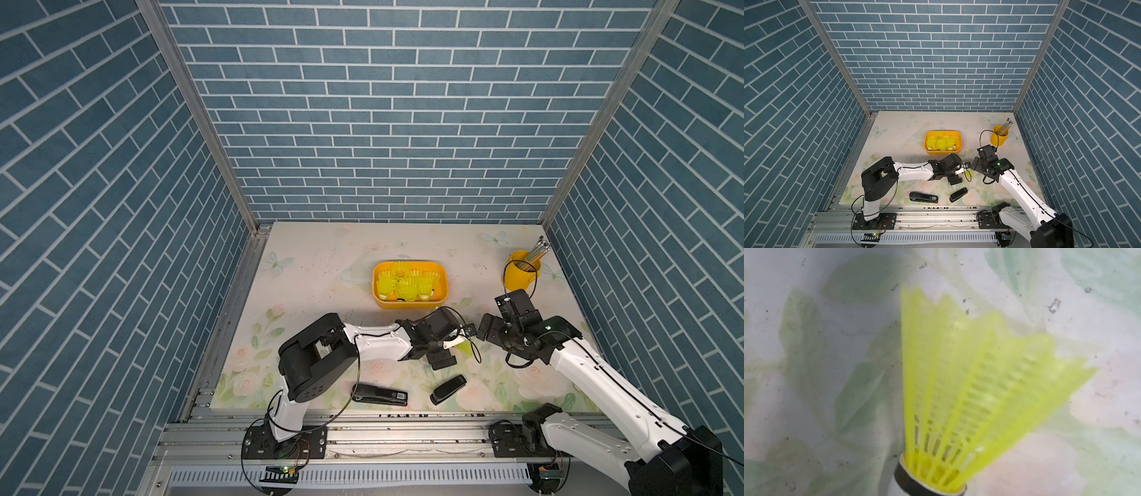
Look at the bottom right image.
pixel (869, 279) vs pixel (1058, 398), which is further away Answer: Pixel (869, 279).
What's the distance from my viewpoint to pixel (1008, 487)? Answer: About 0.114m.
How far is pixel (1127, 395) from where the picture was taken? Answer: About 0.114m.
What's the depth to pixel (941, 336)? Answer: About 0.126m.
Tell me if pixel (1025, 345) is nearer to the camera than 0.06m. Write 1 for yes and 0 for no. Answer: 0
